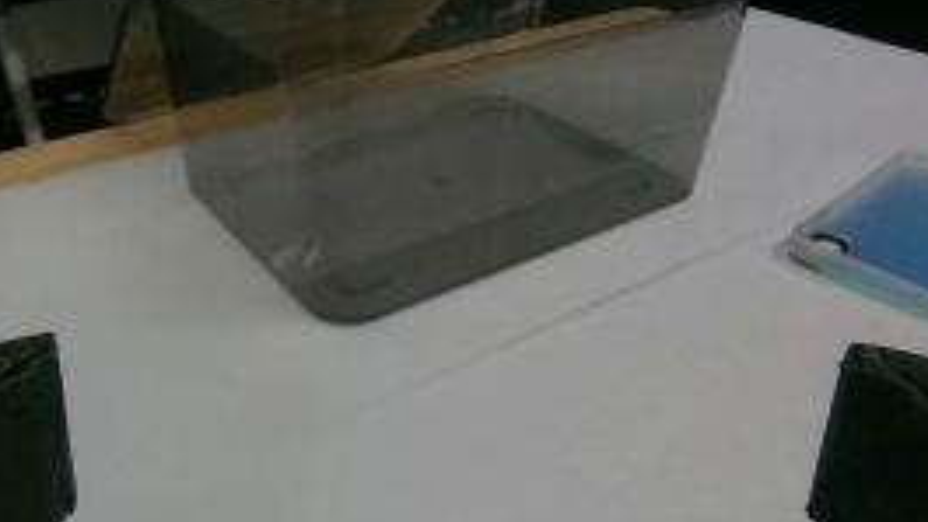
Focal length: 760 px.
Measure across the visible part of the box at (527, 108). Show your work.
Physical span ≈ 25.4 cm
Edge pixels: (187, 157), (724, 80)
Apparent span = √((724 − 187)² + (157 − 80)²) = 542 px
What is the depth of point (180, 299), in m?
0.324
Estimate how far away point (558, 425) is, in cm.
26.4
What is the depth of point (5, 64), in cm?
155.4
